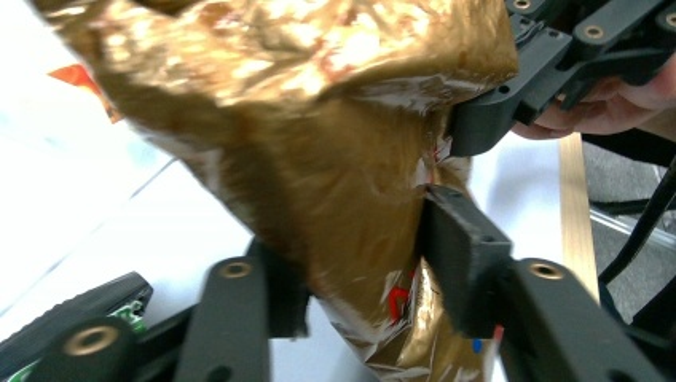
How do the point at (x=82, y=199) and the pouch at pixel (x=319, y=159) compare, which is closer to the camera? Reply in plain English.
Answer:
Going with the pouch at pixel (x=319, y=159).
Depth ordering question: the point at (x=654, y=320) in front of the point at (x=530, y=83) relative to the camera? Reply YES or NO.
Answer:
NO.
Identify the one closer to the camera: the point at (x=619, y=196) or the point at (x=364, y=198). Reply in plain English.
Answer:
Should be the point at (x=364, y=198).
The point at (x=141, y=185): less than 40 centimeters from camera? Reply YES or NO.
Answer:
YES.
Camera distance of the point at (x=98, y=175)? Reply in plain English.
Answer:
Maybe 16.2 centimeters.
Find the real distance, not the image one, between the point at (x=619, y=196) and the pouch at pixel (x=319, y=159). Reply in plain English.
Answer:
Around 166.9 centimeters, point to point.
